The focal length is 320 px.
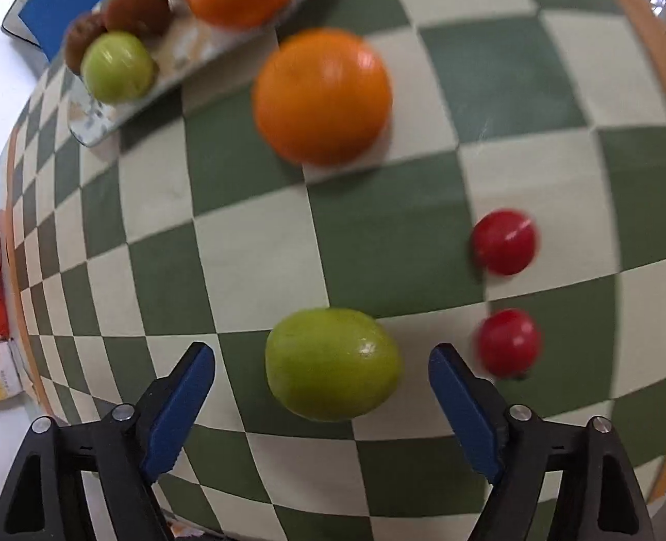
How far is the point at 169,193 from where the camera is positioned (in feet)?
0.660

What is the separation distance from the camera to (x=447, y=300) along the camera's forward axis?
15.3 cm

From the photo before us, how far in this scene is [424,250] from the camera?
15.4cm

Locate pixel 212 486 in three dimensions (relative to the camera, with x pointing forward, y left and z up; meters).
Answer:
(0.231, 0.110, -0.203)

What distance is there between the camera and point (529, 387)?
5.61 inches

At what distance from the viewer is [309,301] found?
177mm

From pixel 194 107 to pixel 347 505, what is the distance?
12.13 inches

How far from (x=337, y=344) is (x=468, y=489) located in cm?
14.8

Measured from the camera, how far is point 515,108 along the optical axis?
12.8cm

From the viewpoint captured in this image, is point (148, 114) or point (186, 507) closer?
point (148, 114)

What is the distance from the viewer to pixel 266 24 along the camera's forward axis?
0.139 meters

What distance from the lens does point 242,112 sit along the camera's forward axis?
176 mm

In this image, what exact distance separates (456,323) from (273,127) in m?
0.130

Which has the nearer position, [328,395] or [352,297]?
[328,395]

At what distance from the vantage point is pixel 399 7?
0.137 m

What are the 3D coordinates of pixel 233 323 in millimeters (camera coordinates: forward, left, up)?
(195, 63, -34)

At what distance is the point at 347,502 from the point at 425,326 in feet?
0.488

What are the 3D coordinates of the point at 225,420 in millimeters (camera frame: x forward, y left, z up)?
(211, 80, -113)

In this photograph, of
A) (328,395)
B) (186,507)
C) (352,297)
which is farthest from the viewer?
(186,507)

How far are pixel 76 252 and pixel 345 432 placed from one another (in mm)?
314

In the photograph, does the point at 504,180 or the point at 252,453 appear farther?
the point at 252,453

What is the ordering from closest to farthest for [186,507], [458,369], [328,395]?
1. [458,369]
2. [328,395]
3. [186,507]

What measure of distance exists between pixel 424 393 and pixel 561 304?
89mm
